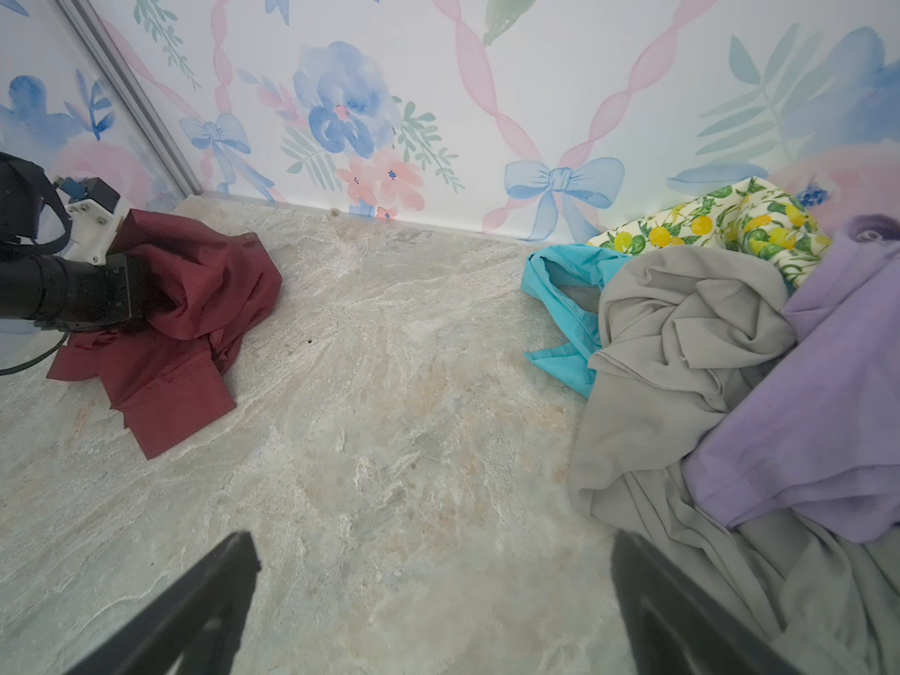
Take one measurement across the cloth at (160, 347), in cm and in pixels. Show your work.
Actual size: about 22.3 cm
Edges: (124, 422), (218, 233)
Size in the image = sqrt((218 - 124)^2 + (422 - 233)^2) = 211 px
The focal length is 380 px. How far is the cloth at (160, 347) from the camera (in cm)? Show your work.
Depth = focal length * actual size / size in the image = 380 * 22.3 / 211 = 40.2 cm
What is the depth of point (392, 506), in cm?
34.1
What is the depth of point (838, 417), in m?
0.24
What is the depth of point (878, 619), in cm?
19.8
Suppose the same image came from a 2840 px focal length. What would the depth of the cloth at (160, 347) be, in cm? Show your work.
Depth = focal length * actual size / size in the image = 2840 * 22.3 / 211 = 300.2 cm
